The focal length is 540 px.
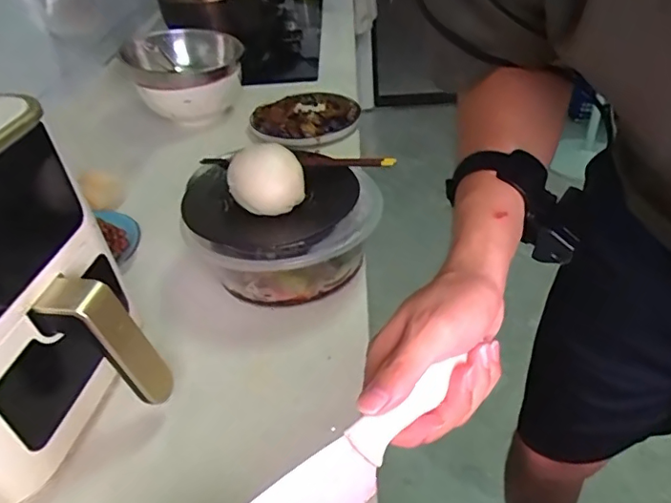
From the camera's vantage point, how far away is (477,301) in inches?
12.79

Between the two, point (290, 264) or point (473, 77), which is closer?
point (473, 77)

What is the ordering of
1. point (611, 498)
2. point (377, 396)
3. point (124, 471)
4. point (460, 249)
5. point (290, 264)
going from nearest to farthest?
point (377, 396)
point (460, 249)
point (124, 471)
point (290, 264)
point (611, 498)

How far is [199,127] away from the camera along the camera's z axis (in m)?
1.107

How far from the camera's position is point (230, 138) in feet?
3.864

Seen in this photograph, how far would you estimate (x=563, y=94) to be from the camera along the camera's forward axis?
47.7cm

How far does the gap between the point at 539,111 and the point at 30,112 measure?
0.417 meters

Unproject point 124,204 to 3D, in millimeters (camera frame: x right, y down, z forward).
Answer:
(-340, -76, 904)

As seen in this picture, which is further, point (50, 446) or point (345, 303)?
point (345, 303)

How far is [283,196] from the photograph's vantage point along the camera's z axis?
2.076 ft

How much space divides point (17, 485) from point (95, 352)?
12.5 cm

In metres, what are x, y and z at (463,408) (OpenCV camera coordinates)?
(0.080, 0.098, 0.332)

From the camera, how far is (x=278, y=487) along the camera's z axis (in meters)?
0.271

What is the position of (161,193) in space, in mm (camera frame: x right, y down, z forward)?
(-312, -105, 1001)

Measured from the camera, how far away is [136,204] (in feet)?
3.064

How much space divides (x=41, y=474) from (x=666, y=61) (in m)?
0.529

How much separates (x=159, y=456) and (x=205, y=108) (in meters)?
0.749

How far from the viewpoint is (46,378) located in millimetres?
481

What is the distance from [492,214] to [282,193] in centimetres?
31.2

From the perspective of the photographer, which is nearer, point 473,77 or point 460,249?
point 460,249

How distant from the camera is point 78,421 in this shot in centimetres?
49.6

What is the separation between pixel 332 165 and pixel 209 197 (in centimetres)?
15.6

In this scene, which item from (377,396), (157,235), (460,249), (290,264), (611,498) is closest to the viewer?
(377,396)
